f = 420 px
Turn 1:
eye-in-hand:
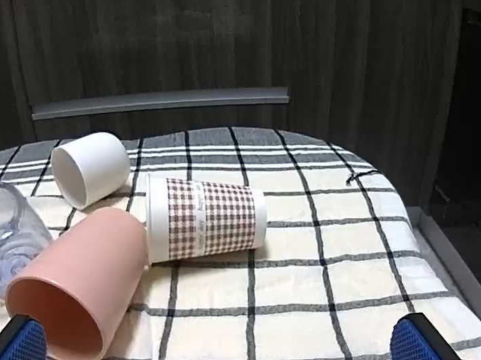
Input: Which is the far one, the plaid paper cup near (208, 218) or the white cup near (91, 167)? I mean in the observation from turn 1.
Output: The white cup
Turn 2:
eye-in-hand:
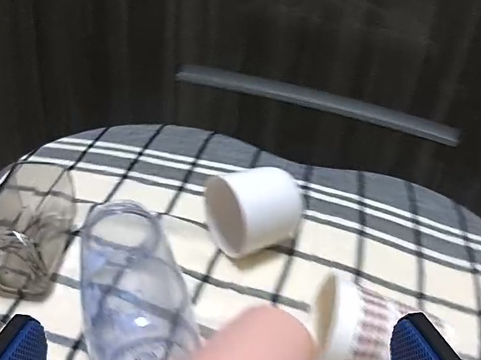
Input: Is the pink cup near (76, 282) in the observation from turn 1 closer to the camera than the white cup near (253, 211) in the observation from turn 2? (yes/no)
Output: Yes
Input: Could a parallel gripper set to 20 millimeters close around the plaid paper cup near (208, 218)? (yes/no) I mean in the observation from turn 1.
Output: No
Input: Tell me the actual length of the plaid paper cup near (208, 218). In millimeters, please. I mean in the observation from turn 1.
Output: 95 millimeters
